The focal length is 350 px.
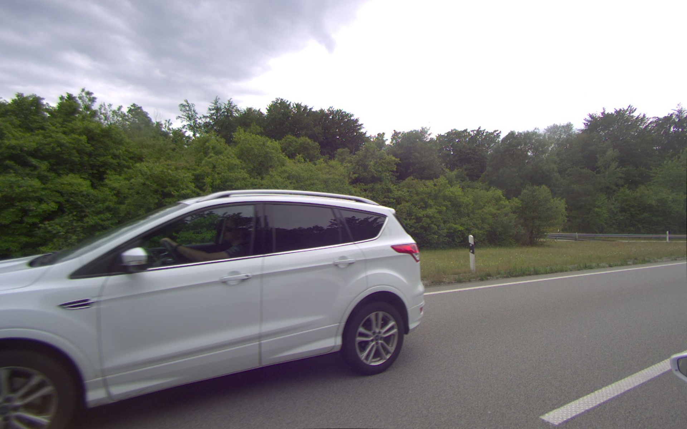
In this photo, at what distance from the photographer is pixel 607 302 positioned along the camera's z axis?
6488 millimetres

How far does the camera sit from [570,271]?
33.7ft

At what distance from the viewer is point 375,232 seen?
3.46 metres

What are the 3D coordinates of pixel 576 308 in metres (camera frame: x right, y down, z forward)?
(3.94, 1.51, 6.03)

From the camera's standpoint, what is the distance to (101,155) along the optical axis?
1458 cm

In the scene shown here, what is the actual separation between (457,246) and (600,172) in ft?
225

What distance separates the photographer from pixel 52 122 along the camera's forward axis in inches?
581

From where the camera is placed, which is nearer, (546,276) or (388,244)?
(388,244)

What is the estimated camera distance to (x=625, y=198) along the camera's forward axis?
47218 millimetres

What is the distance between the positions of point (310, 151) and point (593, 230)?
42.0 m

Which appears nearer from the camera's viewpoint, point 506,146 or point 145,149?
point 145,149

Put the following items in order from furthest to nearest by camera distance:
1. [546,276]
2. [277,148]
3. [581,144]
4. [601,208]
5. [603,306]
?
[581,144] > [601,208] > [277,148] > [546,276] > [603,306]

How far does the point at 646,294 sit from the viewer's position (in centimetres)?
725

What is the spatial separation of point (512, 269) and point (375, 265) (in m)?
7.81

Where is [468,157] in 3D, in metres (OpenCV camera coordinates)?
(22.17, -10.40, 64.01)

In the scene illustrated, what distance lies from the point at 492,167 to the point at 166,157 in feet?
171

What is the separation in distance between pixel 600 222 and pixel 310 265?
55555mm

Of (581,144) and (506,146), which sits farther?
(581,144)

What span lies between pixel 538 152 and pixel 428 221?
2340 inches

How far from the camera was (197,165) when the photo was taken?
15.8m

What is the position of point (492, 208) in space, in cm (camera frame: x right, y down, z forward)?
(1069, -59, 2572)

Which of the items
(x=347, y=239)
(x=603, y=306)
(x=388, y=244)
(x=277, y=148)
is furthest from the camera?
(x=277, y=148)

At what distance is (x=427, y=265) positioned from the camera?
3.75 m
